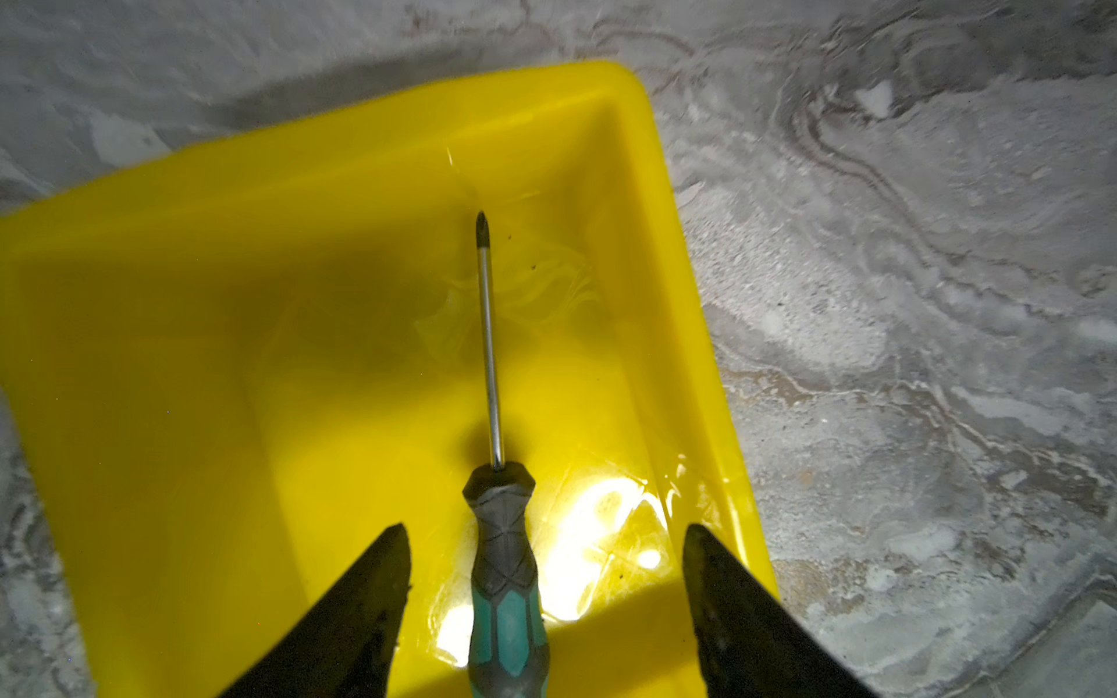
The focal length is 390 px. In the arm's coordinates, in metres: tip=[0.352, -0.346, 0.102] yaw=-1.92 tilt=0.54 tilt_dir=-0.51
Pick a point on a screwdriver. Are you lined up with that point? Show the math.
Screwdriver: at (500, 543)
Going straight down, the gripper lands at: (532, 477)
Offset right in the picture: about -0.013 m
Offset up in the picture: about -0.022 m
Picture right, in the arm's axes = (cos(yaw), sin(yaw)) = (cos(-1.92), sin(-1.92)) = (-0.342, -0.940)
Picture up, in the arm's axes = (-sin(yaw), cos(yaw)) = (0.940, -0.342)
Move = offset right * picture right + offset up * picture up = -0.013 * (-0.342, -0.940) + (-0.022) * (0.940, -0.342) = (-0.016, 0.020) m
Goal = tip + move = (0.352, -0.346) + (-0.016, 0.020) = (0.336, -0.326) m
Length of the move = sqrt((-0.016)^2 + 0.020^2) = 0.026 m
Lined up (within 0.02 m)? 0.026 >= 0.02, so no
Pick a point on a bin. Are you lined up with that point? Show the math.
Bin: at (181, 254)
Going straight down, the gripper lands at: (532, 477)
Offset right in the picture: about -0.115 m
Offset up in the picture: about 0.077 m
Picture right, in the arm's axes = (cos(yaw), sin(yaw)) = (cos(-1.92), sin(-1.92)) = (-0.342, -0.940)
Picture up, in the arm's axes = (-sin(yaw), cos(yaw)) = (0.940, -0.342)
Move = offset right * picture right + offset up * picture up = -0.115 * (-0.342, -0.940) + 0.077 * (0.940, -0.342) = (0.112, 0.082) m
Goal = tip + move = (0.352, -0.346) + (0.112, 0.082) = (0.464, -0.264) m
Length of the move = sqrt(0.112^2 + 0.082^2) = 0.139 m
Lined up (within 0.02 m)? 0.139 >= 0.02, so no
